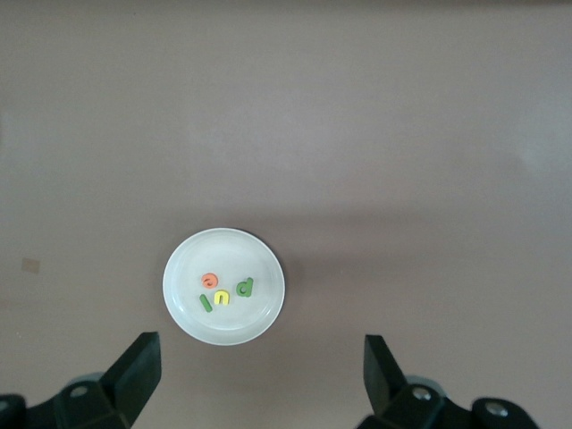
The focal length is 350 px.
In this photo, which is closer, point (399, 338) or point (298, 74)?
point (298, 74)

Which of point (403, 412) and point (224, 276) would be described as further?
point (224, 276)

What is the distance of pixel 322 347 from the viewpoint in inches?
23.63

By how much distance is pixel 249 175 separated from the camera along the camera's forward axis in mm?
563

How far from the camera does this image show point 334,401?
613 millimetres

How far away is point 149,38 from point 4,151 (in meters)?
0.301

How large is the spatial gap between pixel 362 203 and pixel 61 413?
0.514 metres

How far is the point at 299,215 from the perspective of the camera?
571mm

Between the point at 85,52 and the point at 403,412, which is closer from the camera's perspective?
the point at 403,412

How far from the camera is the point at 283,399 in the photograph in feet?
2.010

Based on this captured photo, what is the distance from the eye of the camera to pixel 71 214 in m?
0.570

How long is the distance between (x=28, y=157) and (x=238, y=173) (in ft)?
1.129

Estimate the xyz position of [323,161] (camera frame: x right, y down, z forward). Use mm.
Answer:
(58, -88, 560)

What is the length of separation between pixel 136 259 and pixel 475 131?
1.961ft

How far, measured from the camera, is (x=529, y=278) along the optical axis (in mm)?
585

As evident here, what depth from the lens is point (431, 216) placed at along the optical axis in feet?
1.876

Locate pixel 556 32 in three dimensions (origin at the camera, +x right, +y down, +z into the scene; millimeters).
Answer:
(418, -286, 536)

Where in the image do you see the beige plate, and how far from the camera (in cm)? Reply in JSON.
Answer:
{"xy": [260, 316], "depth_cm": 57.8}
